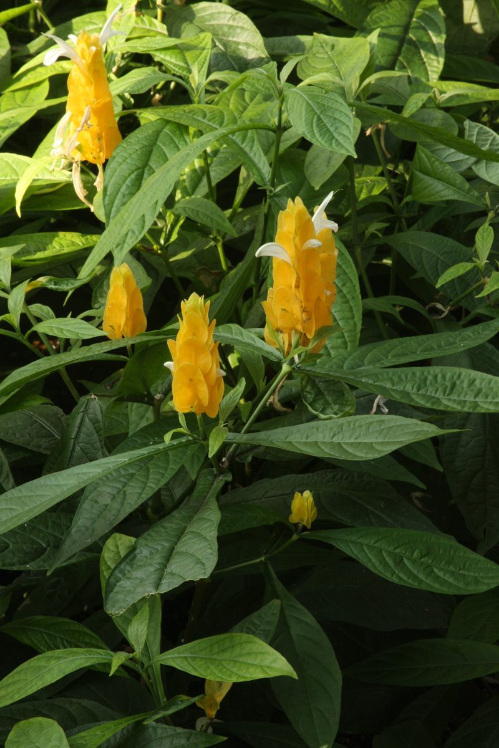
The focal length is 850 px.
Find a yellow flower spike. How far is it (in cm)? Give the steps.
Location: (87, 105)
Endpoints: (85, 31), (87, 203)
Size in the image = √((87 − 85)² + (203 − 31)²) = 172 px
Physical size ≈ 11.0 cm
Depth = focal length × physical size / size in the image = 850 × 11.0 / 172 = 54.4 cm
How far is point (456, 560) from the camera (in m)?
0.46
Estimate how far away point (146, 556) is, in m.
0.43
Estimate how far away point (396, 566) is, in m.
0.47
